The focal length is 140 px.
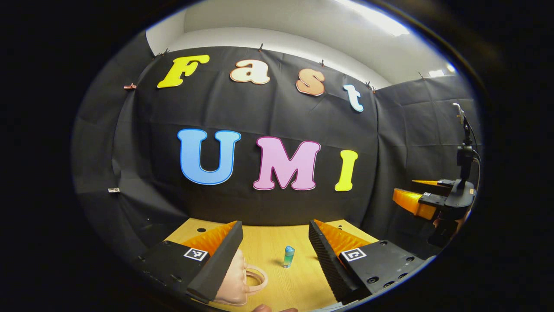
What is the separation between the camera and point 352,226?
2.529 ft

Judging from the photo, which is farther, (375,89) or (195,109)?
(375,89)

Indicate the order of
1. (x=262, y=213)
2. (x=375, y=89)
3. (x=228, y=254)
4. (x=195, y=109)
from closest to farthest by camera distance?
(x=228, y=254), (x=195, y=109), (x=262, y=213), (x=375, y=89)

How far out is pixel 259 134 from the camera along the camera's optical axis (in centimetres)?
70.9

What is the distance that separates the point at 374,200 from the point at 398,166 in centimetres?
35.5

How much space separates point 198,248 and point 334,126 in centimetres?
90.5

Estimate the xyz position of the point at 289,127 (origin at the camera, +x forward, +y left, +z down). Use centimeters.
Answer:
(74.8, -5.3, -19.6)

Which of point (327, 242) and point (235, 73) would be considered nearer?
point (327, 242)

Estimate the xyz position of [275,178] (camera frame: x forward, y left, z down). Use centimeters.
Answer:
(74.7, 2.3, 11.8)

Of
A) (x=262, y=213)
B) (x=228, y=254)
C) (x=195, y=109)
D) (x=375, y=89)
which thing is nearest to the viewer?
(x=228, y=254)

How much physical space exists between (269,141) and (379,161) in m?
0.86

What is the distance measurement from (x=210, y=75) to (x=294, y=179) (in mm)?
867

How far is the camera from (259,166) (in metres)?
0.72

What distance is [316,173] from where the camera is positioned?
31.20 inches

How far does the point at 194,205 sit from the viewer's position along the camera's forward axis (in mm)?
697

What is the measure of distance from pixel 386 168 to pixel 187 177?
1.33 meters

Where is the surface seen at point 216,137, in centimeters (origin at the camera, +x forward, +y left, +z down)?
(65.3, 32.4, -12.5)

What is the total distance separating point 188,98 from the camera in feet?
1.94

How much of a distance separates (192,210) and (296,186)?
673 millimetres

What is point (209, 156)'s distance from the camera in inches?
25.77

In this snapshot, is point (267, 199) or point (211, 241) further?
point (267, 199)

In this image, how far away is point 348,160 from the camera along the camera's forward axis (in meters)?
0.84

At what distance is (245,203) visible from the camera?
2.416 ft
